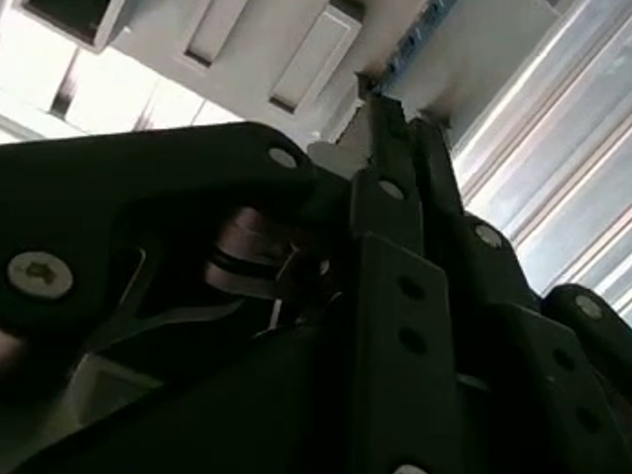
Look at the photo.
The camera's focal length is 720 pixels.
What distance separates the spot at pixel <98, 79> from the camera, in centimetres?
34.7

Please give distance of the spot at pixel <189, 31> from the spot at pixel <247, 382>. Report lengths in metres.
0.258

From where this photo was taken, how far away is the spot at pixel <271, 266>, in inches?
4.6

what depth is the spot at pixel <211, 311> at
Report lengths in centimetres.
11.4

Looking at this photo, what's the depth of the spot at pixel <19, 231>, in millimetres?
81

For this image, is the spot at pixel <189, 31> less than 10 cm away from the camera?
No.

